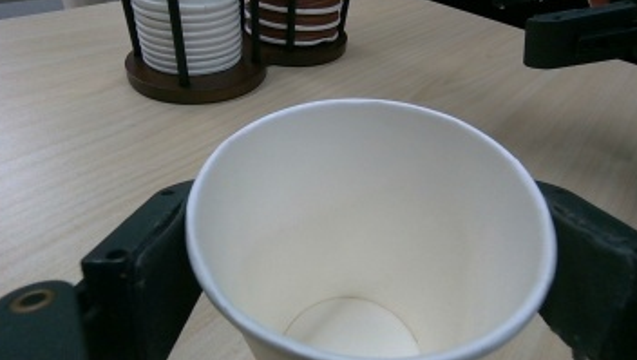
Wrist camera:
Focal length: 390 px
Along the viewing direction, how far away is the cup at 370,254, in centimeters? 12.6
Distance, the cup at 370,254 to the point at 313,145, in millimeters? 47
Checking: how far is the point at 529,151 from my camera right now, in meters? 0.269
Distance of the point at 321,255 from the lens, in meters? 0.127
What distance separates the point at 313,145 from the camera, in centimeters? 9.7
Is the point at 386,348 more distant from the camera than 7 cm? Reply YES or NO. YES.
